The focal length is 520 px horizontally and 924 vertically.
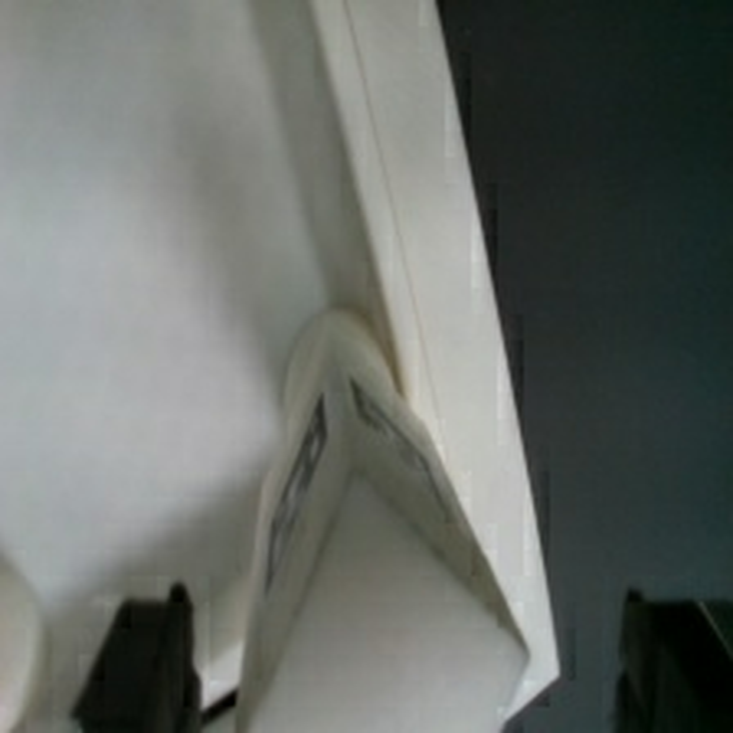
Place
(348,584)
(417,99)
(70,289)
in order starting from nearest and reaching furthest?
(348,584) < (417,99) < (70,289)

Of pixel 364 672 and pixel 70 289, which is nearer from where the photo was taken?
pixel 364 672

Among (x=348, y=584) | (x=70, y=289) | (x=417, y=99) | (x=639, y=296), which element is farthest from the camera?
(x=639, y=296)

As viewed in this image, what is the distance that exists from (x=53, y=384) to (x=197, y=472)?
43 millimetres

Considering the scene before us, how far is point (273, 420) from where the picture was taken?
6.31 inches

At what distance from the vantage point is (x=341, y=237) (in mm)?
156

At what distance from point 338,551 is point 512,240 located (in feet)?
0.37

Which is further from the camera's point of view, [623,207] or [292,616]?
[623,207]

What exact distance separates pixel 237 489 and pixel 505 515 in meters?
0.08

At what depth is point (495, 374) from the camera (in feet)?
0.45

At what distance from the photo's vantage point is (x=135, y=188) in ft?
0.48

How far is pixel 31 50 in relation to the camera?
0.459 feet

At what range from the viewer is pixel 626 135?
0.542 ft

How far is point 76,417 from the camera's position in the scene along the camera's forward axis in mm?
153

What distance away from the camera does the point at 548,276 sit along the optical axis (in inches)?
6.59

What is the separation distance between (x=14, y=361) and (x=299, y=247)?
8.4 cm

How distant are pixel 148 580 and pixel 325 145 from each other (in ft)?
0.31

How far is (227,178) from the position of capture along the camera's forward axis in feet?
0.49

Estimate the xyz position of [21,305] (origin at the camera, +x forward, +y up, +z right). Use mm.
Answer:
(148, 9, -100)

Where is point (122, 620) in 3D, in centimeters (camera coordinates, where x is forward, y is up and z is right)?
(7.9, -2.2, -3.8)

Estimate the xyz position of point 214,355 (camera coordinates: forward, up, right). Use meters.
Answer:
(0.156, 0.001, -0.047)

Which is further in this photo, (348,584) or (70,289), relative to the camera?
(70,289)

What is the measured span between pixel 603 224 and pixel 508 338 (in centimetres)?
3.7
